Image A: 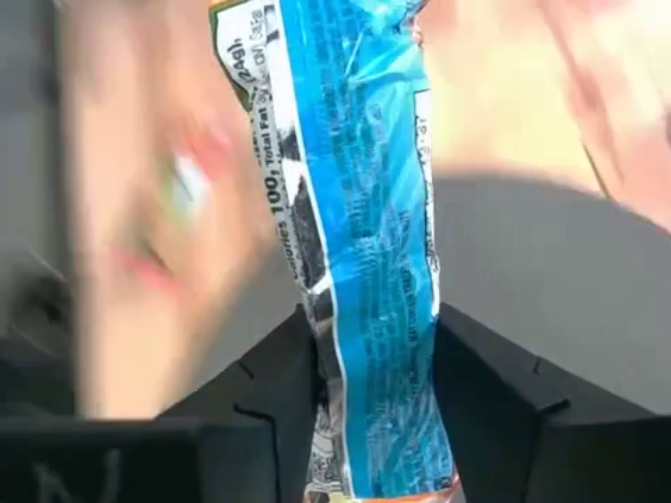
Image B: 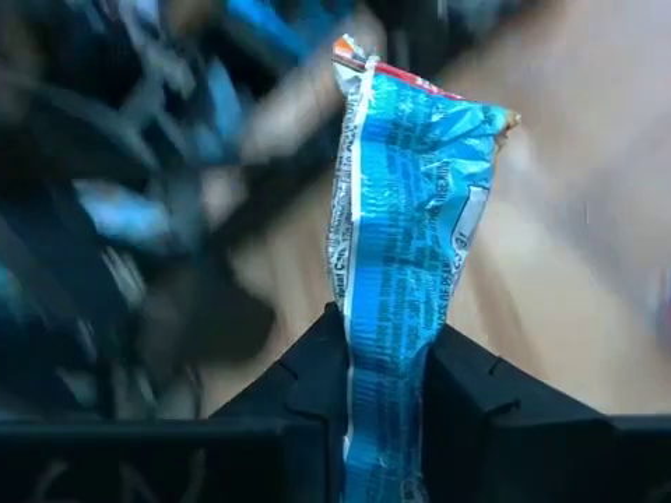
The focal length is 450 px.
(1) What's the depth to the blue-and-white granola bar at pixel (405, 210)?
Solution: Approx. 8.6 cm
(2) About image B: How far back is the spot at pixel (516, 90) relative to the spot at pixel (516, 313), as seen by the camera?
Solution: Approx. 5.4 cm
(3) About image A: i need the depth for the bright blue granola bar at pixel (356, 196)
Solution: Approx. 8.0 cm
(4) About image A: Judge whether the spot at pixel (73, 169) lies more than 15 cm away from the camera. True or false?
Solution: True
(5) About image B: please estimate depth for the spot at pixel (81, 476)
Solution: Approx. 3.3 cm
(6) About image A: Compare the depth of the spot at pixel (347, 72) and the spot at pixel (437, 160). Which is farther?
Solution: The spot at pixel (437, 160)
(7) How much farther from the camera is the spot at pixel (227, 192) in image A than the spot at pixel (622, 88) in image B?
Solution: 5.5 cm
